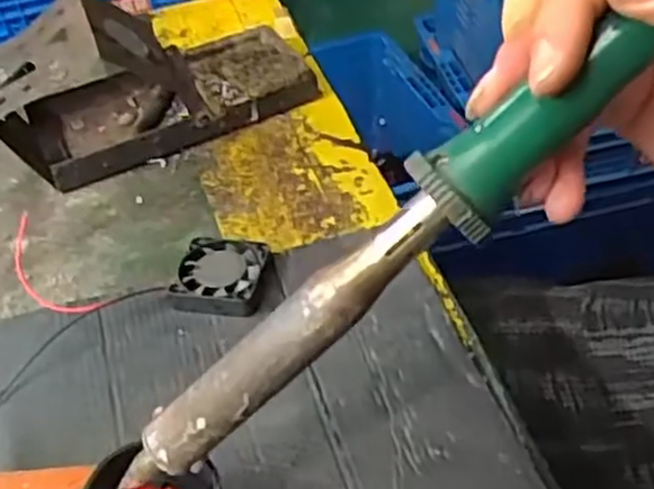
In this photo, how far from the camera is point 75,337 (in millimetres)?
363

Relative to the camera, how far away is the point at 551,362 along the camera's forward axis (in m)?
0.41

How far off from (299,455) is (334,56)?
3.500 ft

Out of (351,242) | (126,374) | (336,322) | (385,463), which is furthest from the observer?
(351,242)

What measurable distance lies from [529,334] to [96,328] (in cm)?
21.4

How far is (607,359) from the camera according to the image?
15.84 inches

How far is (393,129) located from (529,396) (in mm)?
993

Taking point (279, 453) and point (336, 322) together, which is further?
point (279, 453)

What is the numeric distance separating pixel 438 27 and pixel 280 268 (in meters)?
1.03

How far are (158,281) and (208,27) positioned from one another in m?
0.24

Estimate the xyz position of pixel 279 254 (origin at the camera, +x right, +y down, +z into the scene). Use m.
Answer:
(-0.023, 0.005, 0.400)

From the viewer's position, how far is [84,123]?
487mm

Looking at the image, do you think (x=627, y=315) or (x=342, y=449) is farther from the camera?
(x=627, y=315)

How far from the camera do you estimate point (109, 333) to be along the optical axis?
364 mm

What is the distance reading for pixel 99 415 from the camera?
0.34 meters

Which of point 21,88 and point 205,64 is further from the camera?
point 205,64

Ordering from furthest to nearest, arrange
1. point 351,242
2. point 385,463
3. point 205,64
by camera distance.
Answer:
point 205,64 > point 351,242 > point 385,463

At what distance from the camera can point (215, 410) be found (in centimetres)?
25.3

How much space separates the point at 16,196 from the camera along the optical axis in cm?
44.9

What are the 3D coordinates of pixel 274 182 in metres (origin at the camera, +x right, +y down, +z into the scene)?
(-0.029, -0.033, 0.438)

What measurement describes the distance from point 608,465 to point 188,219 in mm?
242

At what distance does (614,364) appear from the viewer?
40.0cm

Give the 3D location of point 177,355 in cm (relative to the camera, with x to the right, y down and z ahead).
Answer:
(-6.6, 4.9, 35.5)
